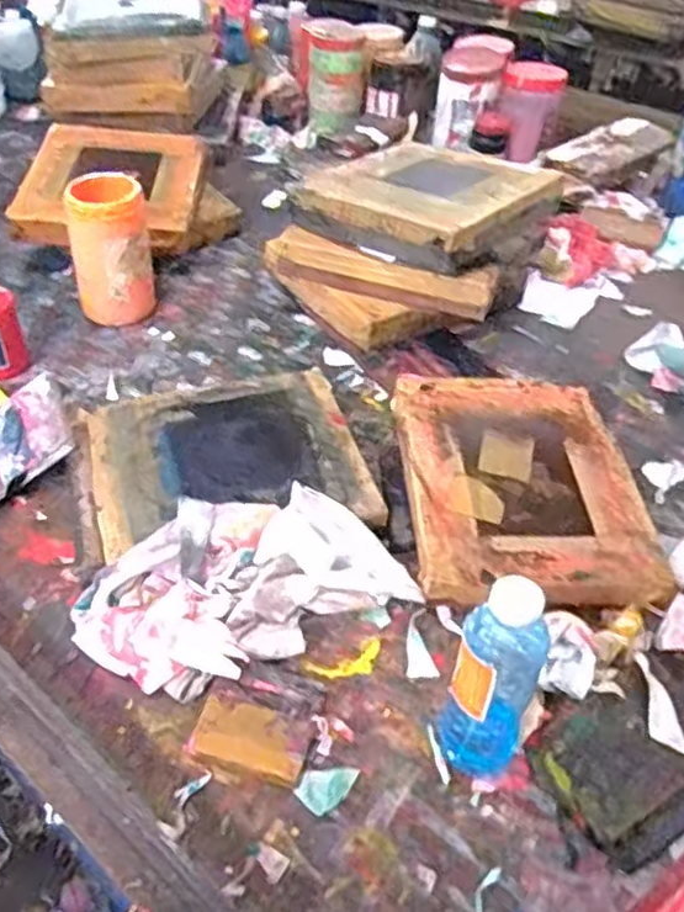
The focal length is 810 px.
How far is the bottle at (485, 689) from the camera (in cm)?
56.6
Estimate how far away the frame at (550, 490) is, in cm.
78.0
